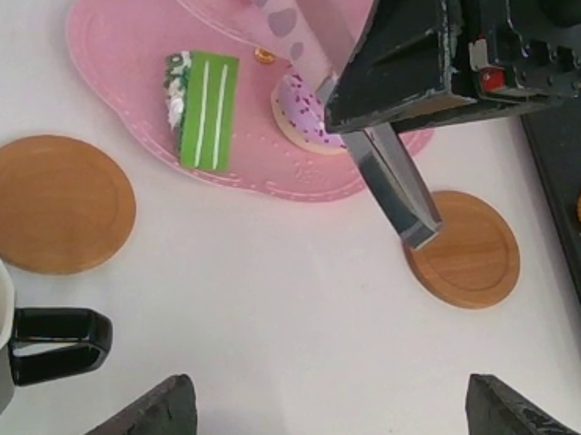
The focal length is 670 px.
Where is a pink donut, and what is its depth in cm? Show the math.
Pixel: (295, 104)
Opposite edges: (277, 86), (332, 154)
Apparent span = √((332 - 277)² + (154 - 86)²) = 87 px
Real span ≈ 5.8 cm
Depth = focal length × real span / apparent span = 670 × 5.8 / 87 = 44.7 cm
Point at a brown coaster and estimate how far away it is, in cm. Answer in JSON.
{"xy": [50, 190], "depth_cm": 39.1}
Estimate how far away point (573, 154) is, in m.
0.55
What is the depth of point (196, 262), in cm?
40.8
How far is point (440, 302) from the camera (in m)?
0.46
